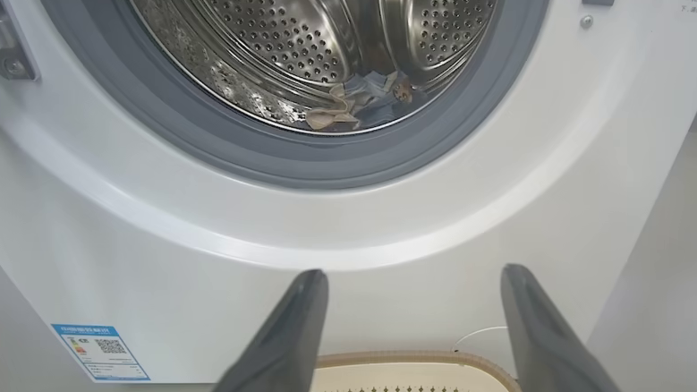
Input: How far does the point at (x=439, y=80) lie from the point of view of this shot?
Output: Approximately 34.4 cm
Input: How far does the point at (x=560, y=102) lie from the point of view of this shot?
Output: Approximately 29.9 cm
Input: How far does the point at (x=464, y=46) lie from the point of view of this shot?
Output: Approximately 32.5 cm
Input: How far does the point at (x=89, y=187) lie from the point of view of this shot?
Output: Approximately 36.7 cm
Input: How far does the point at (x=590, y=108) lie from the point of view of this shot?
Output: Approximately 29.3 cm
